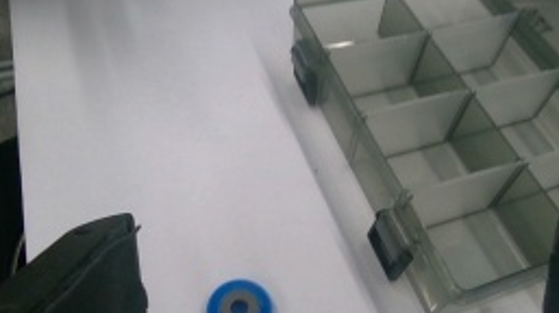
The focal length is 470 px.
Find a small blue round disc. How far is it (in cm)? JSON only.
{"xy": [240, 307], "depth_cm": 21.3}
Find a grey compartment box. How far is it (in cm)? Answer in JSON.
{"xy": [518, 101], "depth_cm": 27.0}
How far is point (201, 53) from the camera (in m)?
0.308
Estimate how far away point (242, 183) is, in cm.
25.6
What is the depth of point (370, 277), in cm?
23.1
